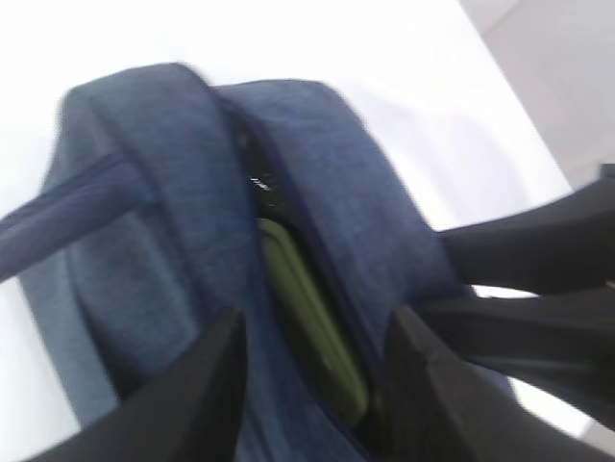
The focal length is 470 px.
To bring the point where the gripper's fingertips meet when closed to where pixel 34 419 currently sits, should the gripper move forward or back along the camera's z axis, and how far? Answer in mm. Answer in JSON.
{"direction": "forward", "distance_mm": 106}

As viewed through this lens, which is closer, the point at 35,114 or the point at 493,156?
the point at 35,114

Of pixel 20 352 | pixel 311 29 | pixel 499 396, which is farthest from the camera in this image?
pixel 311 29

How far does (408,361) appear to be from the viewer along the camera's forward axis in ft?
0.314

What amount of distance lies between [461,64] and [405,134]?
0.127 meters

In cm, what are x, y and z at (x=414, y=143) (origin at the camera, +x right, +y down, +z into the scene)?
(9.3, -6.2, 41.0)

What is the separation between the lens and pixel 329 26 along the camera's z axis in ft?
1.309

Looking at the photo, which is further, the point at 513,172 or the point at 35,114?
the point at 513,172

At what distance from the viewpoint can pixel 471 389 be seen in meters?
0.080

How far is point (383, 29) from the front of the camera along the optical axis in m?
0.432

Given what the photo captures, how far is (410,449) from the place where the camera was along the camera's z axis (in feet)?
0.315

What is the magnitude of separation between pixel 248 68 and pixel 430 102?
0.181 metres

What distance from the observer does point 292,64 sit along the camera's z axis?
1.206 feet

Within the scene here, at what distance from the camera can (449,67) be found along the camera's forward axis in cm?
46.4

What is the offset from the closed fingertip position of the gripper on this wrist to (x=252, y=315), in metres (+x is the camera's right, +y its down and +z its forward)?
(-0.017, -0.006, 0.002)

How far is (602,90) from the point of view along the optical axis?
0.484m

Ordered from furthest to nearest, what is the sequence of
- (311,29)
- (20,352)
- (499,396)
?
(311,29)
(20,352)
(499,396)

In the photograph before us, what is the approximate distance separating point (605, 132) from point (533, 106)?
0.251 ft

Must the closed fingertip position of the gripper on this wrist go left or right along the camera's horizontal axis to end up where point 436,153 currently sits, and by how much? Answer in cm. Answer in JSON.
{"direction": "right", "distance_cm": 11.2}

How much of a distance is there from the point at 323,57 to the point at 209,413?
346mm

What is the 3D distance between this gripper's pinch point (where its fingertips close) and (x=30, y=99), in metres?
0.235

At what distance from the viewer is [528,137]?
0.497 meters

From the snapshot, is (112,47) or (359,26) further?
(359,26)

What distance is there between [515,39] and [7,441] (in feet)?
1.814

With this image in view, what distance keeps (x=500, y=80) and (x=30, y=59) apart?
1.409 ft

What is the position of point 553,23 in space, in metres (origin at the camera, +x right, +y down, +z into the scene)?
(0.251, -0.195, 0.486)

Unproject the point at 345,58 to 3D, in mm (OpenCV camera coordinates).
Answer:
(32, -132, 398)
